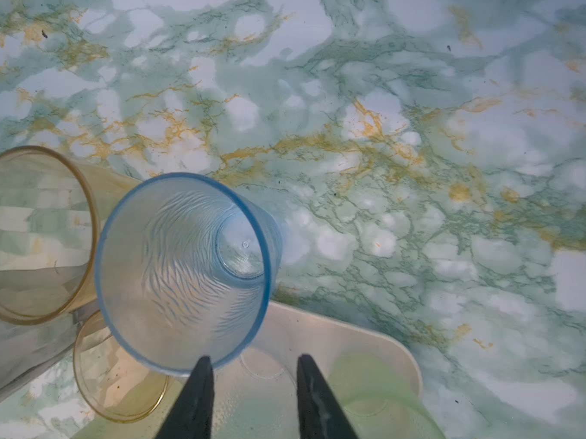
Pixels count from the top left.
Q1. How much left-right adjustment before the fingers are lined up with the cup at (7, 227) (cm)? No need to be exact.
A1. 14 to the left

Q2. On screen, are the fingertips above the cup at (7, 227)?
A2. no

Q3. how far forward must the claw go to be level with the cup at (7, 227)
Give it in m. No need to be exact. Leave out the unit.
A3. 0.08

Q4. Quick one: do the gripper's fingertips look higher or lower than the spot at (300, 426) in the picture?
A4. higher

